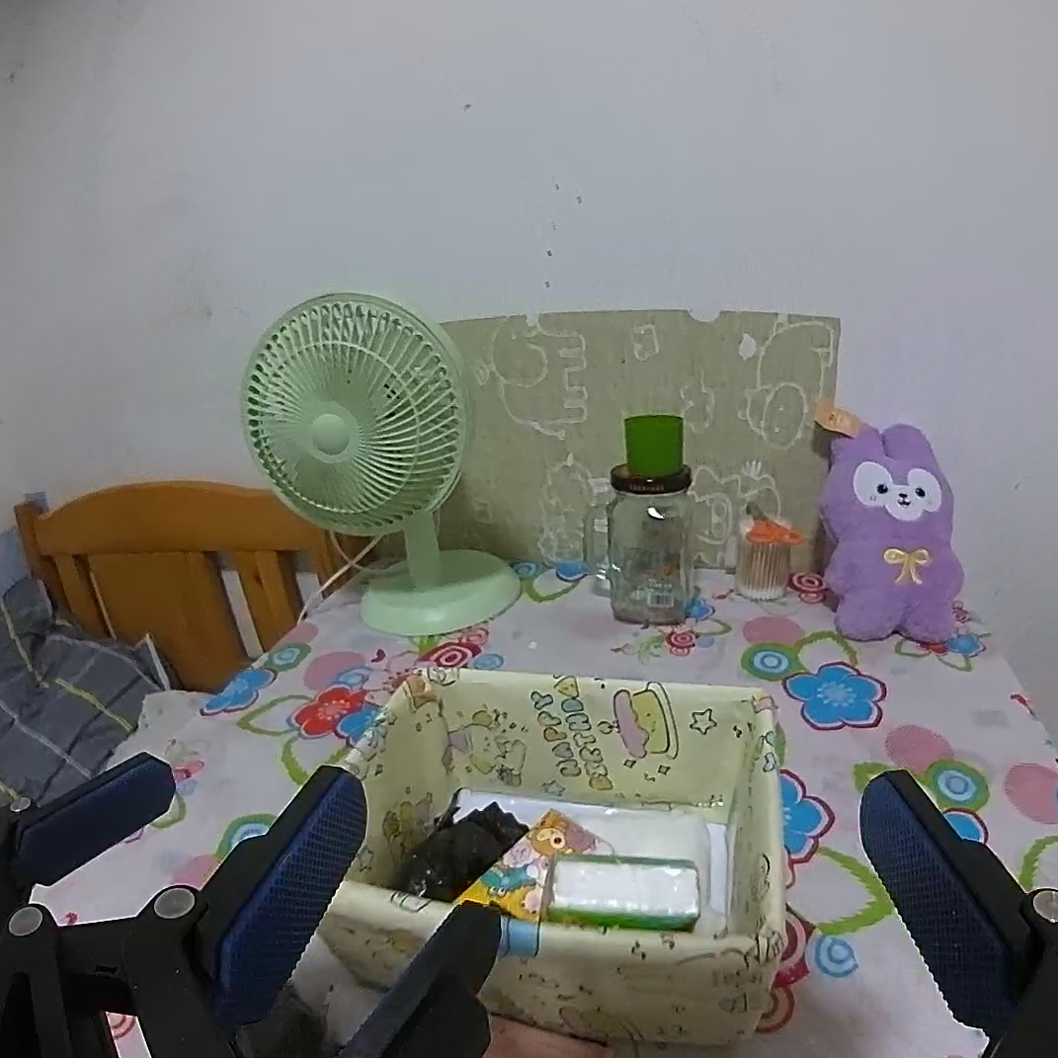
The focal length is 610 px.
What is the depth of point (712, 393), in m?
0.60
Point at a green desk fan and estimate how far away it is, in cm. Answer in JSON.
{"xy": [356, 395], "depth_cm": 42.1}
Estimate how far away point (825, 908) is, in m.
0.28
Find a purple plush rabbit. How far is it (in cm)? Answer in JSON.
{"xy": [893, 573], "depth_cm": 50.1}
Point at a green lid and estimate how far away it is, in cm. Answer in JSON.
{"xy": [652, 435], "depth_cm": 50.2}
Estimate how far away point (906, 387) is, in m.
0.56
